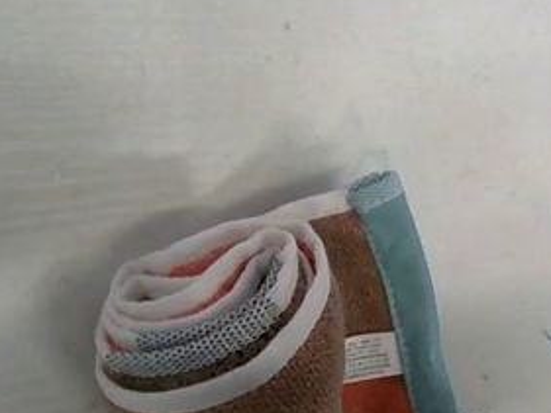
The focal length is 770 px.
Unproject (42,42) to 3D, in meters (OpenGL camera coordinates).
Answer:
(-0.053, 0.037, -0.184)

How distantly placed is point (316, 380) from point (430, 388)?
0.210 feet

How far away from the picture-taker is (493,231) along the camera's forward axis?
29.3 cm

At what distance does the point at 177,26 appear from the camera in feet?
0.66

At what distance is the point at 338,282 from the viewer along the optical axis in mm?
216

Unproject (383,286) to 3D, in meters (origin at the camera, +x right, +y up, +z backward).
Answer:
(0.031, -0.023, -0.219)

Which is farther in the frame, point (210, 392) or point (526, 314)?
point (526, 314)

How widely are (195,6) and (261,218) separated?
5.6cm

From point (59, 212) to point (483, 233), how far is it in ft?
0.53

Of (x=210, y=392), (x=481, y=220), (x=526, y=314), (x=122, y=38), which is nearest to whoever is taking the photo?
(x=210, y=392)

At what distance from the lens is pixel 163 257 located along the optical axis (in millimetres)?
201

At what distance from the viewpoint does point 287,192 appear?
23.3cm

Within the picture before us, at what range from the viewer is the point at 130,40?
7.68 inches

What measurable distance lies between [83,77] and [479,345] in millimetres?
196

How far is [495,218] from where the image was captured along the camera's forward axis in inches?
11.44

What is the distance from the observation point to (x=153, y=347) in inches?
7.01

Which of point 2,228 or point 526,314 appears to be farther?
point 526,314

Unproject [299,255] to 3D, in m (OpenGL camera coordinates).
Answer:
(0.006, -0.012, -0.188)

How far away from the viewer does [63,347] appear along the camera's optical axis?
206 millimetres

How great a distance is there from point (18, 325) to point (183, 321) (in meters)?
0.05

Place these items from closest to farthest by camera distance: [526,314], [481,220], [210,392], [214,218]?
[210,392]
[214,218]
[481,220]
[526,314]

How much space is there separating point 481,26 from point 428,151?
0.04m

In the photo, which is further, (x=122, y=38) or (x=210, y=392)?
(x=122, y=38)
